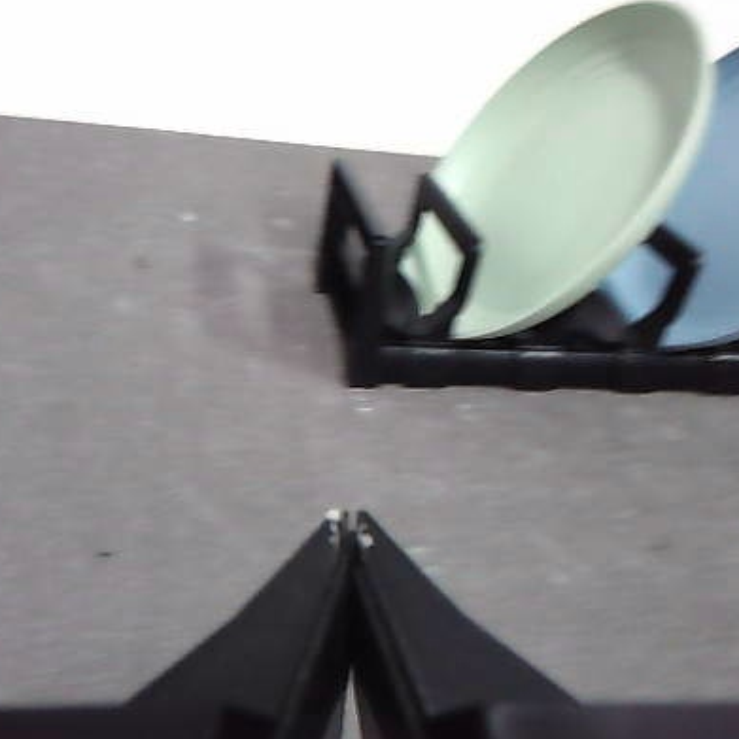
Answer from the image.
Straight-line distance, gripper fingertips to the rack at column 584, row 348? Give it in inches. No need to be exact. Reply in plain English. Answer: The distance from the fingertips to the rack at column 584, row 348 is 14 inches.
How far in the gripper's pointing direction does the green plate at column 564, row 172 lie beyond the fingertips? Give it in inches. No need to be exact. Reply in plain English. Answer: Along the tool axis, the green plate sits beyond the tool tip by 14 inches.
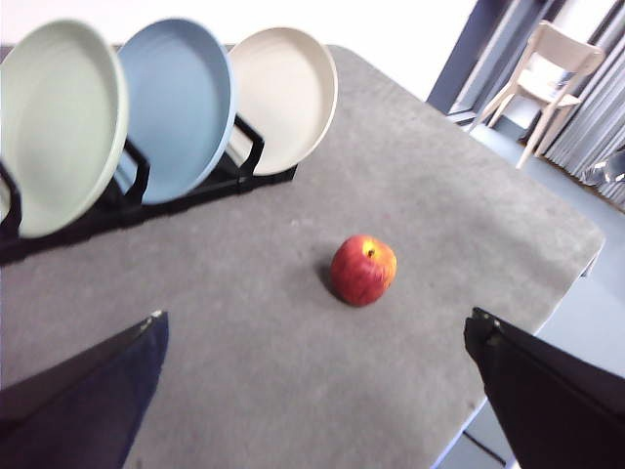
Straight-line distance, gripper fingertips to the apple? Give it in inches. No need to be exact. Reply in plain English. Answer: The distance from the fingertips to the apple is 13 inches.
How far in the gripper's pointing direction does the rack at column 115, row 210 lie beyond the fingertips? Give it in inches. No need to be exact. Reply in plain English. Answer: Along the tool axis, the rack sits beyond the tool tip by 13 inches.
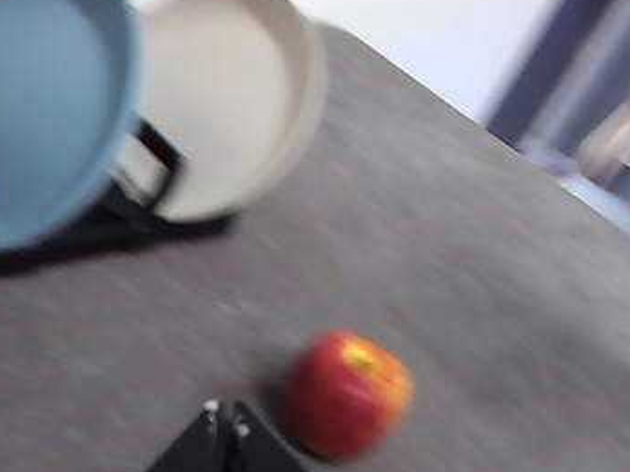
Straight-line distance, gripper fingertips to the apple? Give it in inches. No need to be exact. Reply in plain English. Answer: The distance from the fingertips to the apple is 14 inches.
